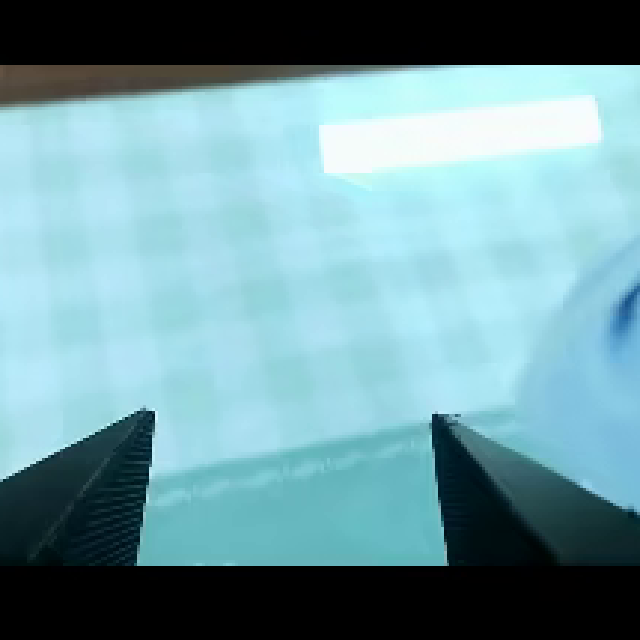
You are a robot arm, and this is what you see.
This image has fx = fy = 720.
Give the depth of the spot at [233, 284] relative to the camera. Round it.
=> The depth of the spot at [233, 284] is 23 in.
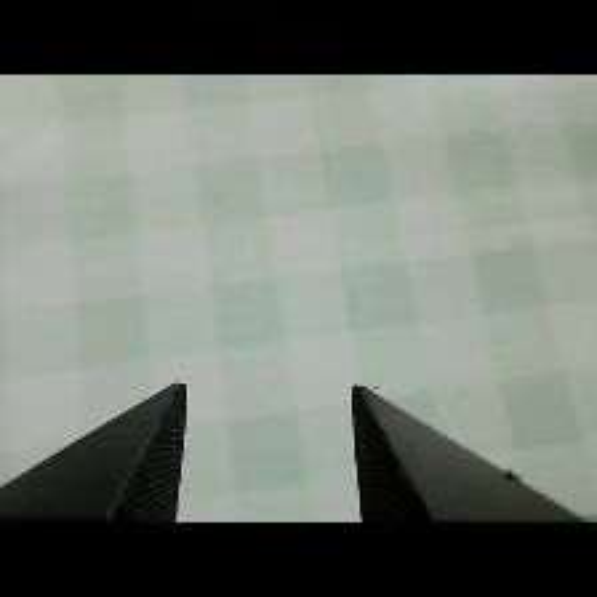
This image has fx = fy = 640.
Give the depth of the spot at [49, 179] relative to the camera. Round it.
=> The depth of the spot at [49, 179] is 15 in.
